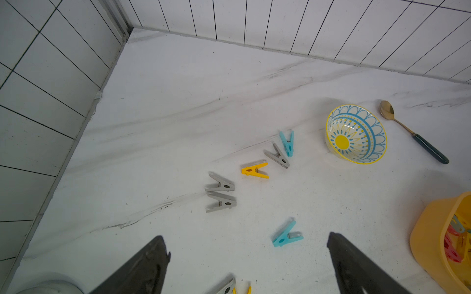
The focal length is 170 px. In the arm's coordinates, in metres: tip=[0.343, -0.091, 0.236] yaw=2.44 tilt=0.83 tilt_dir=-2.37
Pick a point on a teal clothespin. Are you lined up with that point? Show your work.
Teal clothespin: pixel (287, 234)
Where the gripper would land if lowered vertically: (230, 221)
Error right in the picture ≈ 0.102 m
Error up in the picture ≈ -0.020 m
Picture right, in the arm's axes = (cos(yaw), sin(yaw)) = (cos(2.44), sin(2.44)) = (-0.764, 0.645)
Picture up, in the arm's axes = (-sin(yaw), cos(yaw)) = (-0.645, -0.764)
Move = error right × picture right + error up × picture up = 0.102 × (-0.764, 0.645) + (-0.020) × (-0.645, -0.764) = (-0.065, 0.081) m
New position = tip + move = (0.343, -0.091) + (-0.065, 0.081) = (0.278, -0.010) m
Length of the move = √((-0.065)² + 0.081²) = 0.104 m
Lined up (within 0.02 m)? 0.104 ≥ 0.02, so no
